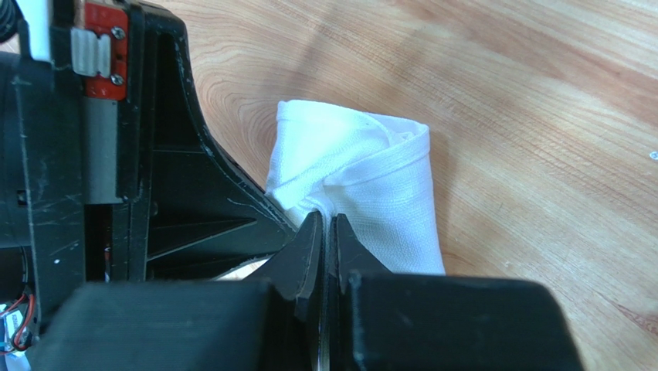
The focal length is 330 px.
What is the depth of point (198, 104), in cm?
10.0
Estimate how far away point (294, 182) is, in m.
0.146
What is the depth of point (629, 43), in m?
0.121
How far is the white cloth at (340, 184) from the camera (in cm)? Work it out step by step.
Actual size ≈ 7.3 cm
Edge pixels: (268, 173), (432, 199)
Apparent size = sqrt((432 - 268)^2 + (199 - 173)^2) = 166 px
Distance from the camera = focal length * actual size / apparent size = 330 * 7.3 / 166 = 14.5 cm
